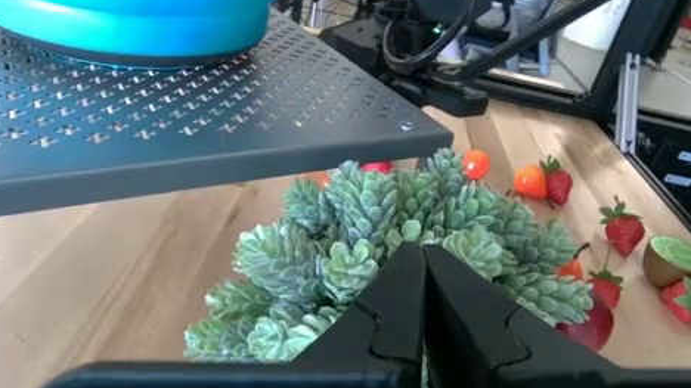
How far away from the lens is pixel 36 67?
0.231 meters

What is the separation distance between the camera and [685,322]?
14.76 inches

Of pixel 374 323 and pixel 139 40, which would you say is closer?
pixel 374 323

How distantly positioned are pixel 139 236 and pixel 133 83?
0.160 m

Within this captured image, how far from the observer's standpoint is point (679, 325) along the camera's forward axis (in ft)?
1.223

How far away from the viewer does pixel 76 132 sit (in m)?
0.189

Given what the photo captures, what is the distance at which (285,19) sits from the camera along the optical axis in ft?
1.258

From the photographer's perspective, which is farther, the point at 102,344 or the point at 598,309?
the point at 598,309

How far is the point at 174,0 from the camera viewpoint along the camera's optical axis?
0.218 metres

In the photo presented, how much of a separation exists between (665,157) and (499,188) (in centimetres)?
50.9

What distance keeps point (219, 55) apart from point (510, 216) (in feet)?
0.565

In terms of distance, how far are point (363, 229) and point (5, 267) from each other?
266 millimetres

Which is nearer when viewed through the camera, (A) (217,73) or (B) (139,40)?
(B) (139,40)

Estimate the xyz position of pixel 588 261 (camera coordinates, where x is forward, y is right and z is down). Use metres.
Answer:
(0.428, 0.225, 0.063)

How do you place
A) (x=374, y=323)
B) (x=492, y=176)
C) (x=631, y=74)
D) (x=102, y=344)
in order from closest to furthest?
1. (x=374, y=323)
2. (x=102, y=344)
3. (x=492, y=176)
4. (x=631, y=74)

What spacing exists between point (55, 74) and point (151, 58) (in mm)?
43

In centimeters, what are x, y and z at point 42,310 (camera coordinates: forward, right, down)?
(29.4, -17.9, 6.9)

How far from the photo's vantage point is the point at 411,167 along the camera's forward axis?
0.815ft

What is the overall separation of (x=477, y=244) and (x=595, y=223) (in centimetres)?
41.0

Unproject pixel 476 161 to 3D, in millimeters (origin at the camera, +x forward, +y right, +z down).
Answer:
(525, 146, -36)

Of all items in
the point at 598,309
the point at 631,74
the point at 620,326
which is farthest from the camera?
the point at 631,74

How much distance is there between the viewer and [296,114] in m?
0.238

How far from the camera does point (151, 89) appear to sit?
235 mm
